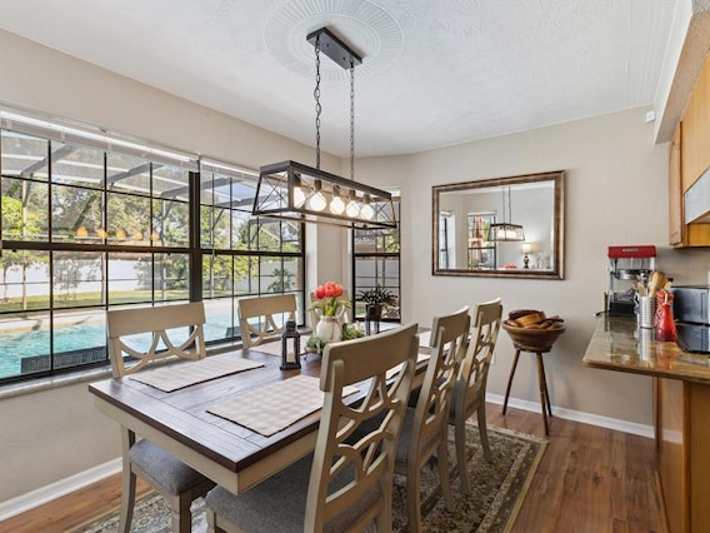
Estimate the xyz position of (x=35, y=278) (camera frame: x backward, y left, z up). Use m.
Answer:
(-2.11, 1.84, -0.07)

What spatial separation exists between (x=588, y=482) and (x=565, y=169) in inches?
91.7

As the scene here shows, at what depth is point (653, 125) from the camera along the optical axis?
9.03 feet

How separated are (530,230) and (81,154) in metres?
3.44

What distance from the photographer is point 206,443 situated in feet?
3.56

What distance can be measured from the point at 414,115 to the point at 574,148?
1373 mm

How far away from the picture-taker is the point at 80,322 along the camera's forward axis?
7.54 feet

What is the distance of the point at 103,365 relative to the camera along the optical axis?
2.36 metres

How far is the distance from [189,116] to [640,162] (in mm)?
3423

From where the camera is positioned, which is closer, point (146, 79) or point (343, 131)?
point (146, 79)

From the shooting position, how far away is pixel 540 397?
302cm

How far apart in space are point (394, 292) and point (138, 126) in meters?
2.73

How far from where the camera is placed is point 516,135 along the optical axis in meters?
3.35

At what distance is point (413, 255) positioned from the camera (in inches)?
155

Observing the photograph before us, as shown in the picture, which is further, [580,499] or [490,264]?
[490,264]

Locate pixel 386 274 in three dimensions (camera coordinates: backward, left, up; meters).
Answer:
(-4.08, -0.35, -0.09)

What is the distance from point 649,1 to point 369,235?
2870 mm

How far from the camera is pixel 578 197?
308 cm

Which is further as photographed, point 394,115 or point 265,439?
point 394,115

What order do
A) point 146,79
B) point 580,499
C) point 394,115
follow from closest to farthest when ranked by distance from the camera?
point 580,499 → point 146,79 → point 394,115

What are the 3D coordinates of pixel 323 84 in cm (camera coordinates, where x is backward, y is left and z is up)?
(-245, 21, 121)

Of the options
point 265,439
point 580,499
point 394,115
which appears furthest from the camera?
point 394,115

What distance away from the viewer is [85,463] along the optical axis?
2175 mm
